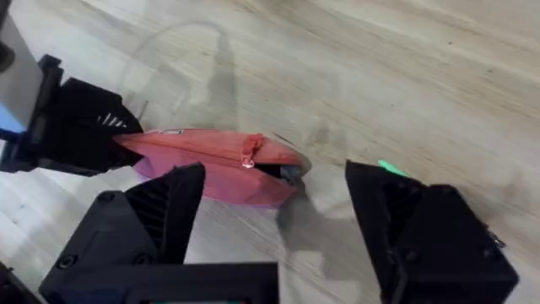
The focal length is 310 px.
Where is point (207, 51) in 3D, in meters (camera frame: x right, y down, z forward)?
(-0.095, -0.140, 0.449)

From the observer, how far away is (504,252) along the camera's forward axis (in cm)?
31.6

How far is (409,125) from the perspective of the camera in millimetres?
361

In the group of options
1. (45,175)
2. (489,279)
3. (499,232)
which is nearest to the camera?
(489,279)

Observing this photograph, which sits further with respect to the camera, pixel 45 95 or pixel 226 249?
pixel 226 249

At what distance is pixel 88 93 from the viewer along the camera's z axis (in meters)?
0.312

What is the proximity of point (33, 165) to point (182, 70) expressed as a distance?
239mm

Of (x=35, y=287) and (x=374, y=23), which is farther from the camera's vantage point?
(x=35, y=287)

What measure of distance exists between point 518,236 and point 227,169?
0.306 m

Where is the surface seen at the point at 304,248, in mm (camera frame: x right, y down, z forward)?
(36, 120, 368)

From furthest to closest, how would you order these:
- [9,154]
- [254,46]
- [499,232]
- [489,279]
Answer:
[254,46] → [499,232] → [9,154] → [489,279]

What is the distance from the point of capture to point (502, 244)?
1.020ft

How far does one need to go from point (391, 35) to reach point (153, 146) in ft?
1.032

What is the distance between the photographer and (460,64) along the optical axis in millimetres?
358

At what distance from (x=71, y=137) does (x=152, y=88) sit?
19.0cm

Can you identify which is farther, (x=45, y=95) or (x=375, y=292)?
(x=375, y=292)

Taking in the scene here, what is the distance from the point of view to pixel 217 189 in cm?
34.5

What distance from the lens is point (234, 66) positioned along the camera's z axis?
1.422 ft

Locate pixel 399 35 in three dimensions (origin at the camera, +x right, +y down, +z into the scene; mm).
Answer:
(156, -138, 382)

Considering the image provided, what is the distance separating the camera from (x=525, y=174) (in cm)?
32.3

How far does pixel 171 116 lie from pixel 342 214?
0.895 ft

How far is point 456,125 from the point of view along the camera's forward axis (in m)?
0.348

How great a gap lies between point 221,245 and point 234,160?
0.140m
